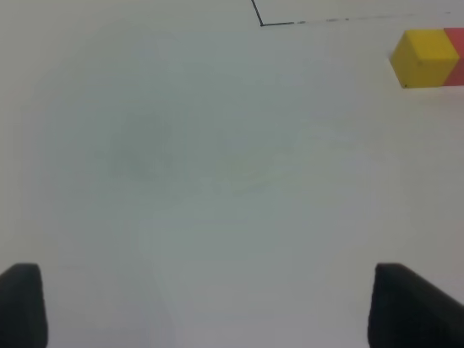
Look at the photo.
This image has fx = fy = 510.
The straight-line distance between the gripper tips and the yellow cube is 391mm.
